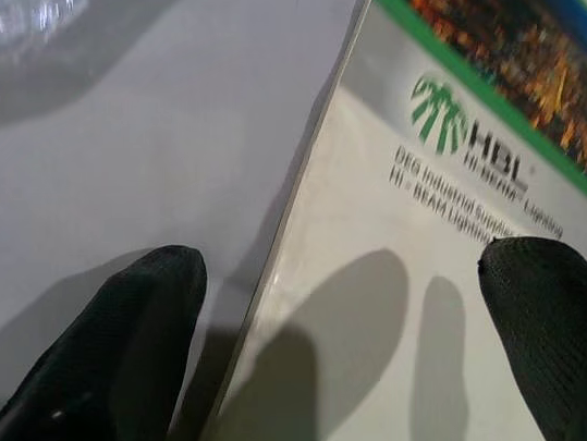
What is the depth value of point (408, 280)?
12cm

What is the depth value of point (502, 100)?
15cm

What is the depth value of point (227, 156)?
11cm

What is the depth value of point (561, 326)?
7cm

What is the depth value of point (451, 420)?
12cm

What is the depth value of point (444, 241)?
13cm

